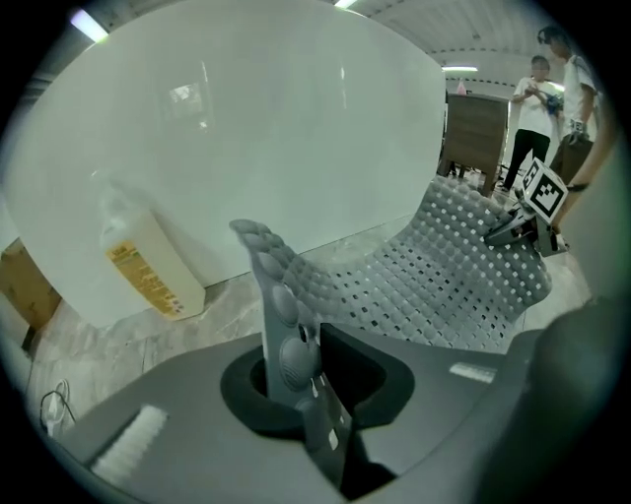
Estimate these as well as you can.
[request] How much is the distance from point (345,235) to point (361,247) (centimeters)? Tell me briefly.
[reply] Somewhere around 6.2 cm.
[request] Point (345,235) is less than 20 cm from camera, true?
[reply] no
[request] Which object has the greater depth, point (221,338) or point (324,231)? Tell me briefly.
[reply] Point (324,231) is farther.
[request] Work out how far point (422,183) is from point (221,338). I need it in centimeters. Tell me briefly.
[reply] About 71.3 cm, straight-line.
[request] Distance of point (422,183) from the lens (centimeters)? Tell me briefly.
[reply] Somewhere near 43.5 cm.
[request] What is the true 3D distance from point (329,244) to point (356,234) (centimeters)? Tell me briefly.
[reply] 9.0 cm or so.
